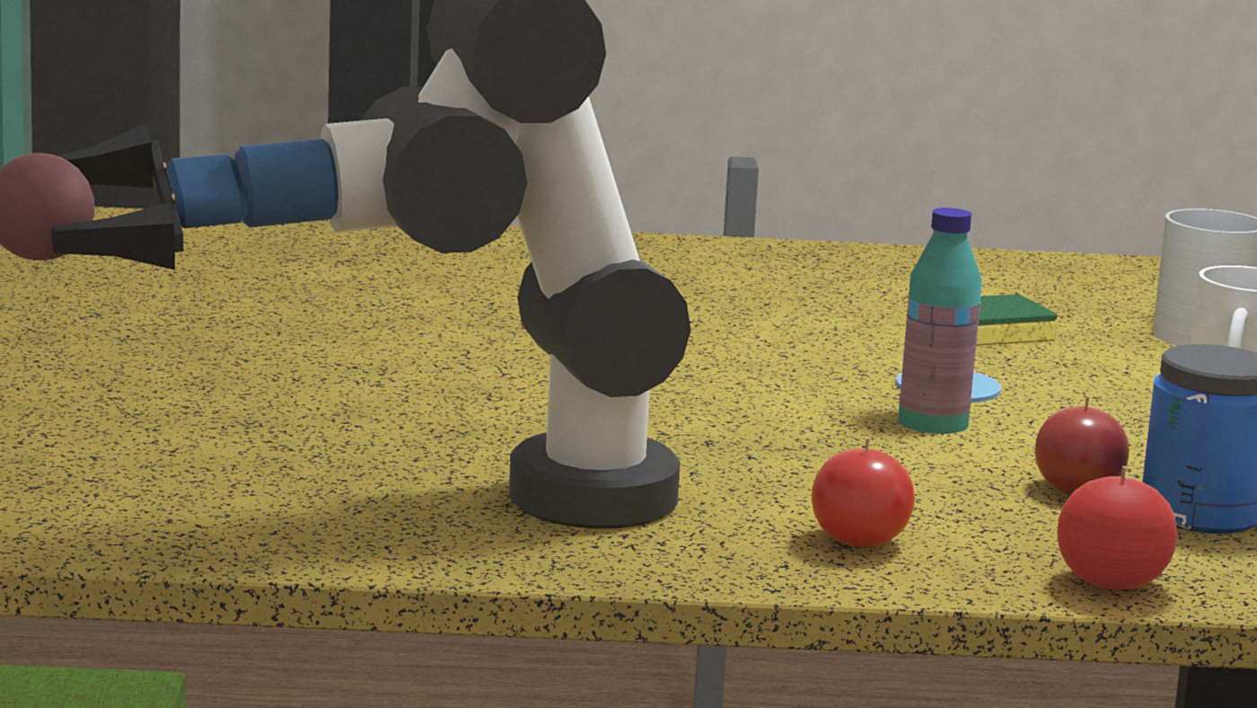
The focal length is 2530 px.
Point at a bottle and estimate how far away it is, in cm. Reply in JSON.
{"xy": [941, 329], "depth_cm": 193.0}
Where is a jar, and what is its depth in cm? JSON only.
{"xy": [1205, 438], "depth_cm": 174.4}
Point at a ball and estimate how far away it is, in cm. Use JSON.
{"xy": [40, 203], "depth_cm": 153.6}
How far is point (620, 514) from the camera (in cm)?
171.0
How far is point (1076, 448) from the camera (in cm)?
179.9
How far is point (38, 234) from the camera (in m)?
1.541
